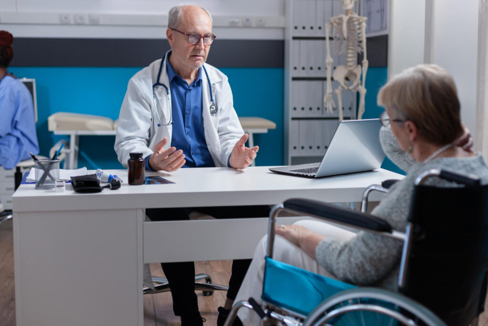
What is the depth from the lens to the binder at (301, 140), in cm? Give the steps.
Edges: (302, 119), (301, 156)
True size across the line of sight ≈ 30.6 cm
Apparent size = √((302 - 301)² + (156 - 119)²) = 37 px
Focal length ≈ 540 px
Distance = focal length · true size / apparent size = 540 · 30.6 / 37 = 446.6 cm
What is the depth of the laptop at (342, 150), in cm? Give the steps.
Edges: (269, 169), (384, 153)
True size across the line of sight ≈ 38.8 cm
Apparent size = √((384 - 269)² + (169 - 153)²) = 116 px
Distance = focal length · true size / apparent size = 540 · 38.8 / 116 = 180.6 cm
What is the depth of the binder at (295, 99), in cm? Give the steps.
Edges: (294, 80), (295, 117)
True size across the line of sight ≈ 30.5 cm
Apparent size = √((295 - 294)² + (117 - 80)²) = 37 px
Distance = focal length · true size / apparent size = 540 · 30.5 / 37 = 445.1 cm
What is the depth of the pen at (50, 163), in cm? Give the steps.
Edges: (61, 143), (54, 186)
True size across the line of sight ≈ 13.0 cm
Apparent size = √((61 - 54)² + (186 - 143)²) = 44 px
Distance = focal length · true size / apparent size = 540 · 13.0 / 44 = 159.5 cm
